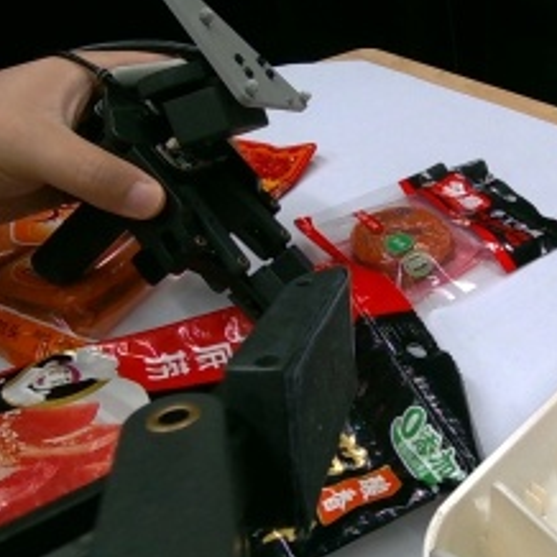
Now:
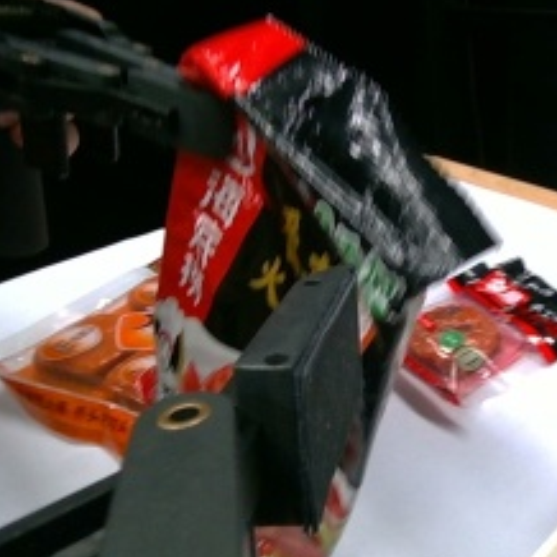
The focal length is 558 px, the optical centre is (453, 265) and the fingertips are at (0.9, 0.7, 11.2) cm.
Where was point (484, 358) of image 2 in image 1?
[434, 265]
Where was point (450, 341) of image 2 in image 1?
[398, 244]
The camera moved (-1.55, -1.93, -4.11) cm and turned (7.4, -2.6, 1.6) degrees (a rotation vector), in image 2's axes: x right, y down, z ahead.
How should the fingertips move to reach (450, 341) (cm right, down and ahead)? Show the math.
In image 1: (398, 244)
Lens distortion: small
Without the rotation = (398, 244) rotated by (-7.4, 2.6, -1.6) degrees = (424, 317)
Shift in x = 424 - 450 = -26 px
Pixels from centre = 424 - 453 = -29 px
Depth = (focal length × move right - pixels from centre × move ahead) / shift = (558 × (-1.55) - (-29) × (-4.11)) / (-26) = (-864.9 - 119.19) / (-26) = -984.09 / (-26) = 37.8 cm
Right of the camera = (x - centre x) × depth / focal length = (450 - 453) × 37.8 / 558 = -0.2 cm
Down from the camera = (y - centre y) × depth / focal length = (341 - 265) × 37.8 / 558 = 5.1 cm
From the fingertips = (right, down, depth) - fingertips = (-0.2, 5.1, 37.8) - (0.9, 0.7, 11.2) = (-1.1, 4.4, 26.6) cm
Between the fingers? no
